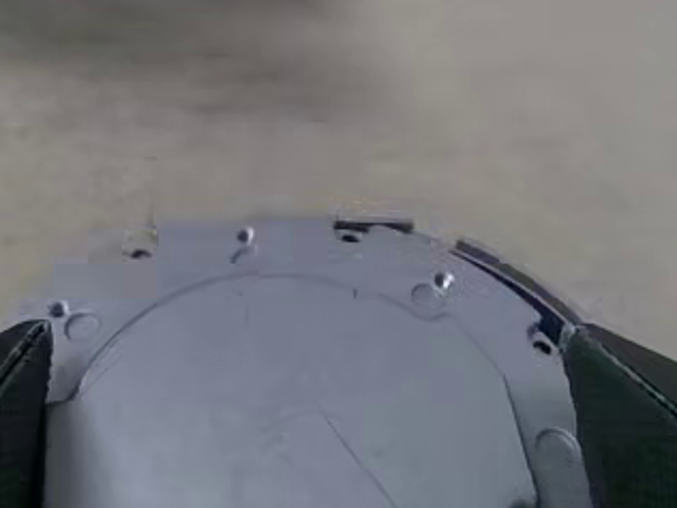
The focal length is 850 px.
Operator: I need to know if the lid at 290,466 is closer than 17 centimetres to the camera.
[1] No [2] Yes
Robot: 2
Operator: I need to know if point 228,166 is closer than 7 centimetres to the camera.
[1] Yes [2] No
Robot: 2
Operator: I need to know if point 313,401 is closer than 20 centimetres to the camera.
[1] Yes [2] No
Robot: 1
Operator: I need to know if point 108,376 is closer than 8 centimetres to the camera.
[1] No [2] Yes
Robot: 1
